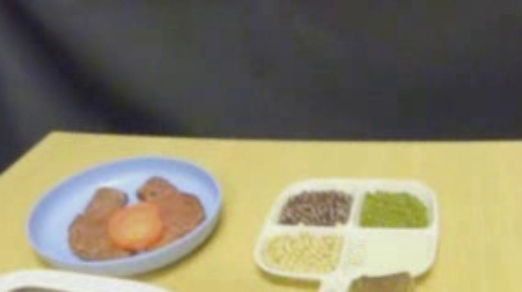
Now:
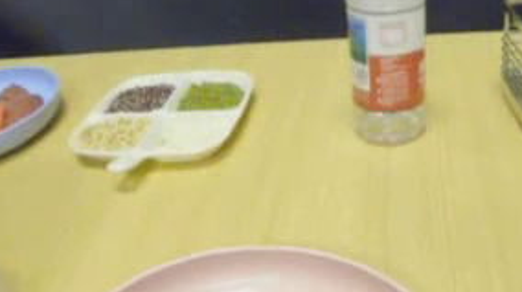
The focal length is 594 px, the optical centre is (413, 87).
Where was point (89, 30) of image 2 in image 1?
[217, 112]
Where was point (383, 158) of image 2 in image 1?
out of view
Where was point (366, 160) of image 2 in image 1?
out of view
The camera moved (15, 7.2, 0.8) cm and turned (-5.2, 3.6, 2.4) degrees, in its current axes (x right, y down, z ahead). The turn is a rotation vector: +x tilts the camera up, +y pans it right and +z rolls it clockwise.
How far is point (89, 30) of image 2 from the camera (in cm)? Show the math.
In image 1: (217, 112)
Lens distortion: too large to triangulate
Depth by eye ~ 78.6 cm
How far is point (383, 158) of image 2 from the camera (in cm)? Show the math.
In image 1: out of view, so can't triangulate
Depth by eye ~ 48.0 cm
